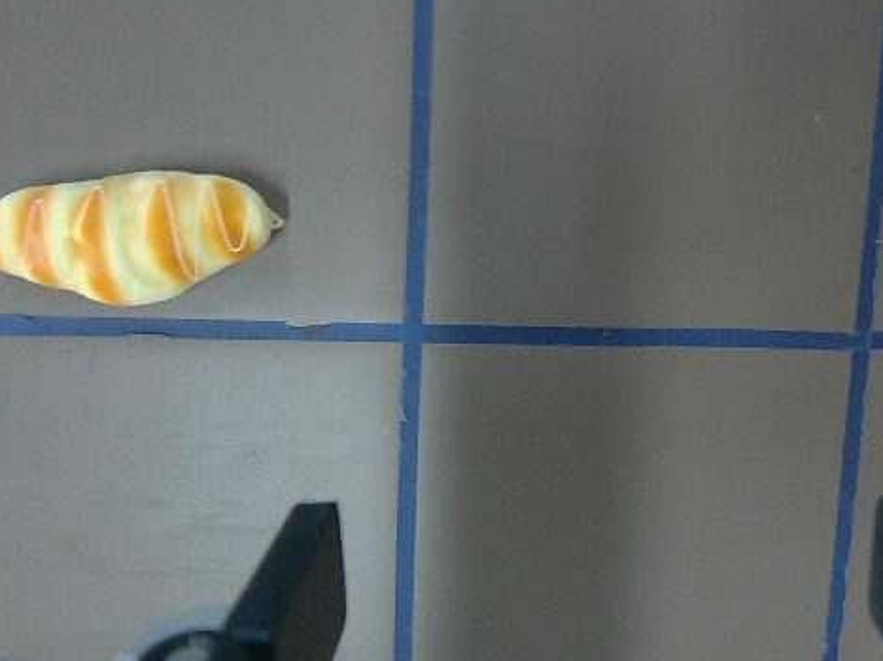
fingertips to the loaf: 32.2 cm
